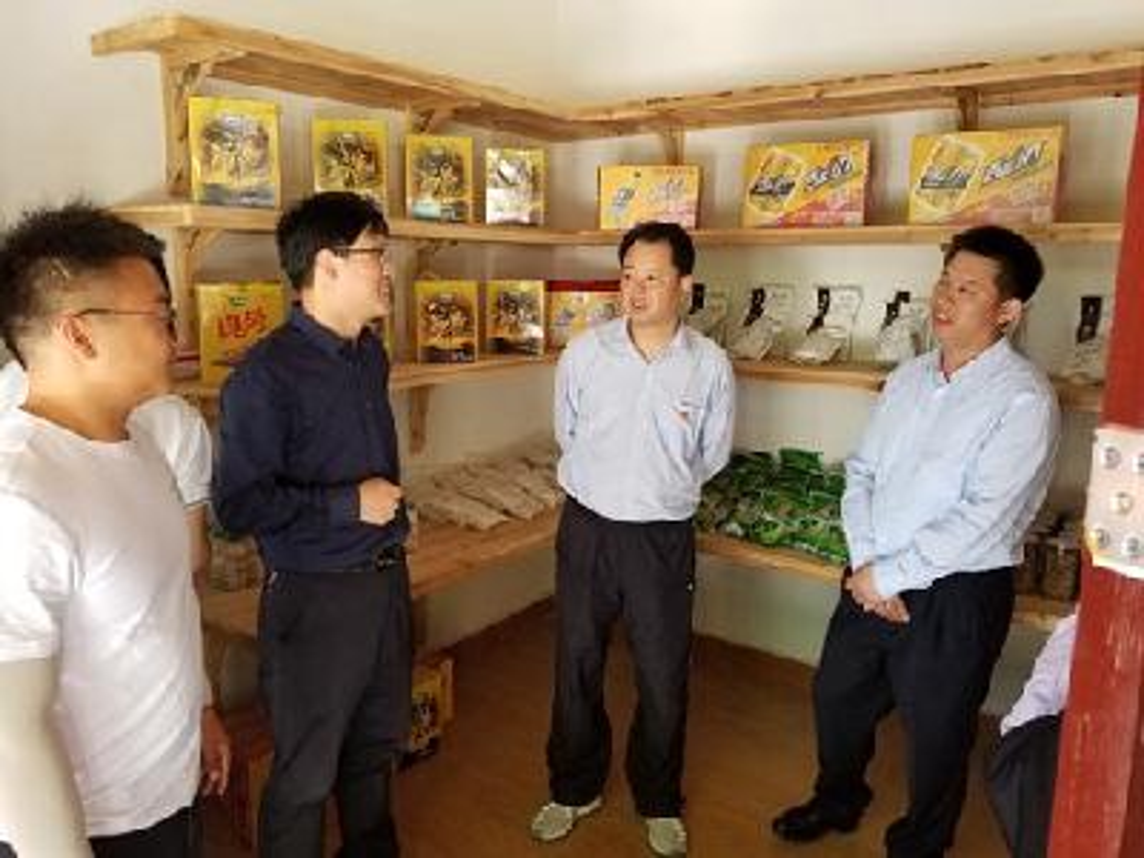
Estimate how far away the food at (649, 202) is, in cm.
342.5
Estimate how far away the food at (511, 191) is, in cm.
328.9
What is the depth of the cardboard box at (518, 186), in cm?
328.9
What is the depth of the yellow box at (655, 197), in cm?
342.5
